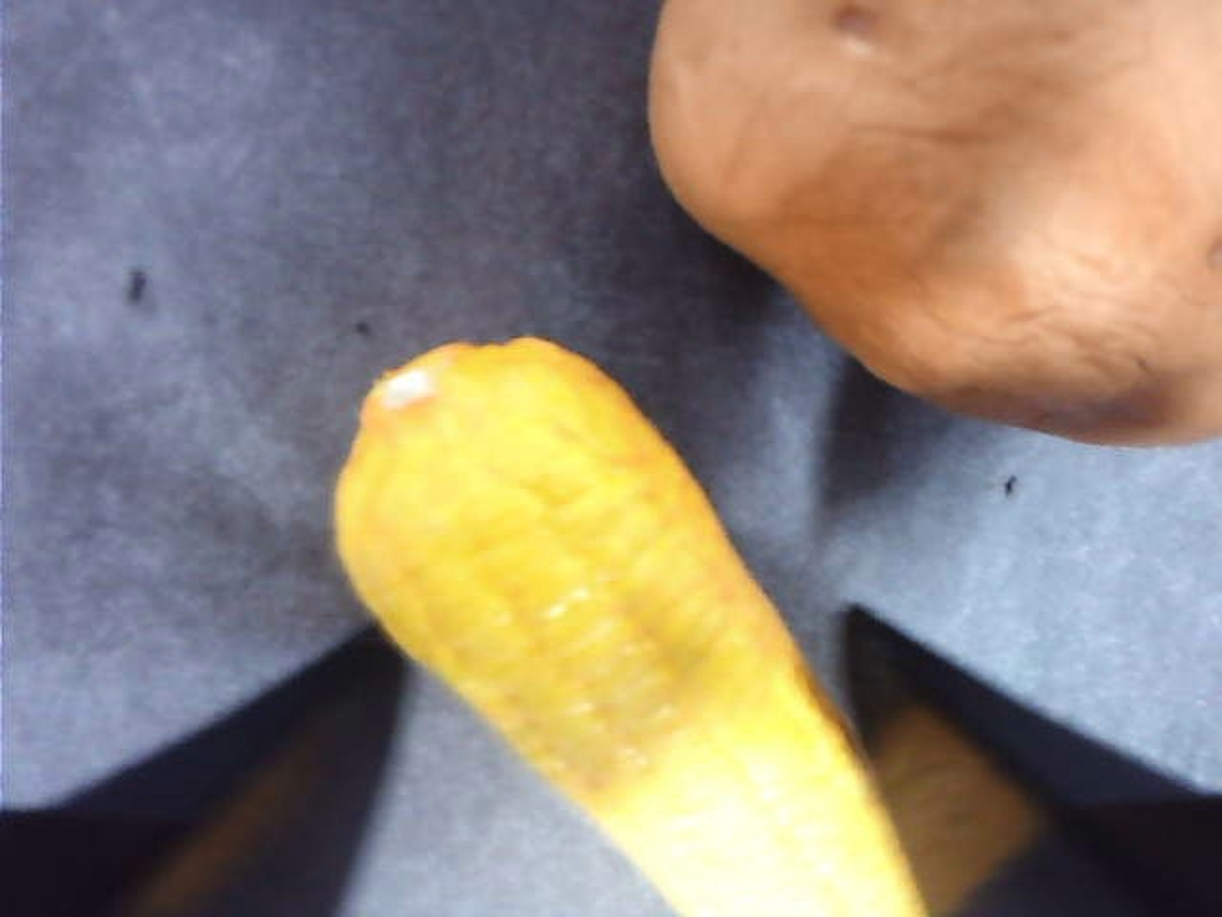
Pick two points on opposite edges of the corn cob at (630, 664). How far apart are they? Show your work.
Actual size ~ 3.6 cm
Edge pixels: (520, 753), (748, 571)
Size in pixels = sqrt((748 - 520)**2 + (753 - 571)**2) = 292 px
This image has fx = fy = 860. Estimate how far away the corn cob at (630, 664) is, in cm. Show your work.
Depth = focal length * actual size / size in pixels = 860 * 3.6 / 292 = 10.6 cm
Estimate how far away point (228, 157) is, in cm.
11.7
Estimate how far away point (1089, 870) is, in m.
0.075
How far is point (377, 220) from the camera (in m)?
0.123
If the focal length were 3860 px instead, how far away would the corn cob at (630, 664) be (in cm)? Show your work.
Depth = focal length * actual size / size in pixels = 3860 * 3.6 / 292 = 47.6 cm
